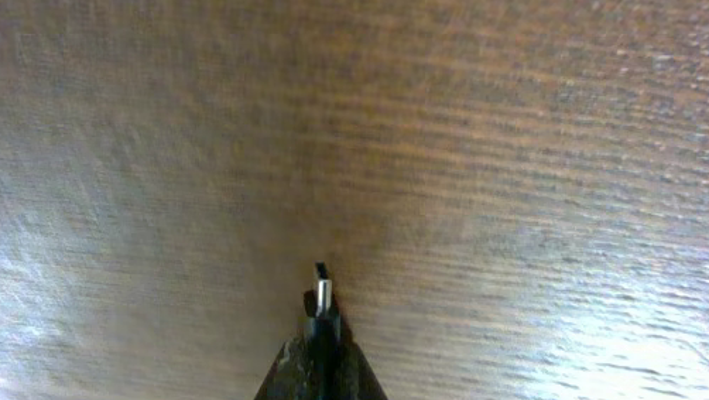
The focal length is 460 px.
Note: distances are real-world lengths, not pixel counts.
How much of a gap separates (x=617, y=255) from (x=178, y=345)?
0.304ft

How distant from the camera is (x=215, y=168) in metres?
0.09

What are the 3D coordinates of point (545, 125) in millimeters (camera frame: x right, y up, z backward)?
(34, 13, -82)

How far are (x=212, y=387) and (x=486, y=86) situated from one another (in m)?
0.09

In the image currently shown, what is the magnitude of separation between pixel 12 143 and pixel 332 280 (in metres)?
0.07

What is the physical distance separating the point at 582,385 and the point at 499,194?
4.5 centimetres

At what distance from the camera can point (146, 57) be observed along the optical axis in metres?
0.08

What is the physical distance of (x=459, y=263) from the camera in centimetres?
9.1

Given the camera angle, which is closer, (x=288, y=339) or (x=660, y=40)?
(x=660, y=40)

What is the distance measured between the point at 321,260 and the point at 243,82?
0.124ft

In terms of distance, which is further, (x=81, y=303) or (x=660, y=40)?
(x=81, y=303)

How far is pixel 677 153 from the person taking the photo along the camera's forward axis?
82 mm

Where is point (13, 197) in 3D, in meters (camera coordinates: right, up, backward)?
(-0.073, 0.001, -0.094)

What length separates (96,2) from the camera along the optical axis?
3.20 inches

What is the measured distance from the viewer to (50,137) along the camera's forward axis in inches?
3.52

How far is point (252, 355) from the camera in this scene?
0.330ft

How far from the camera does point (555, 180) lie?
8.5cm

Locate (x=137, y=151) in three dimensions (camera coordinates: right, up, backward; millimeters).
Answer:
(-43, 10, -89)

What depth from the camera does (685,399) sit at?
3.77 inches

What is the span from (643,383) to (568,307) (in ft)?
0.08
